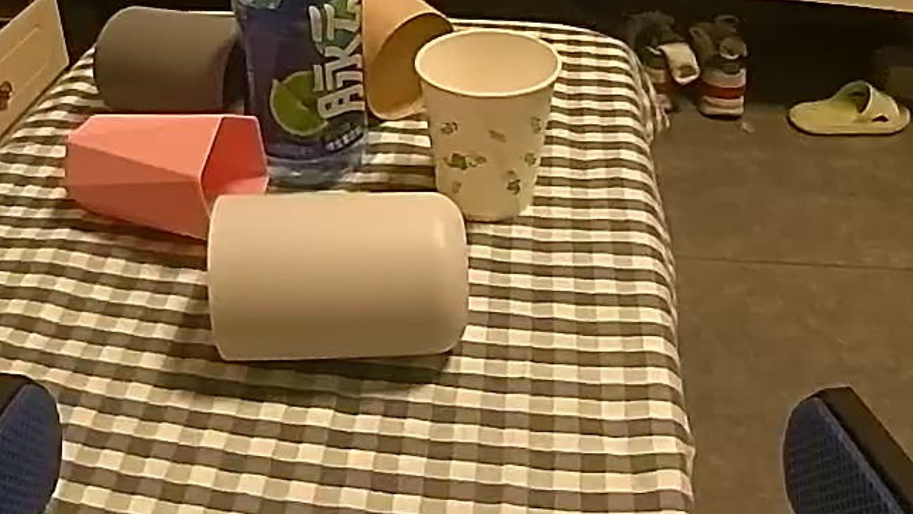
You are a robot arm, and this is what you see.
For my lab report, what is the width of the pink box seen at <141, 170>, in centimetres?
About 5.7 cm
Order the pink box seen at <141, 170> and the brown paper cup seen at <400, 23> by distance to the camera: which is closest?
The pink box
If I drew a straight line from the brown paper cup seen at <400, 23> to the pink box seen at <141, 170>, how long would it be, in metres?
About 0.169 m
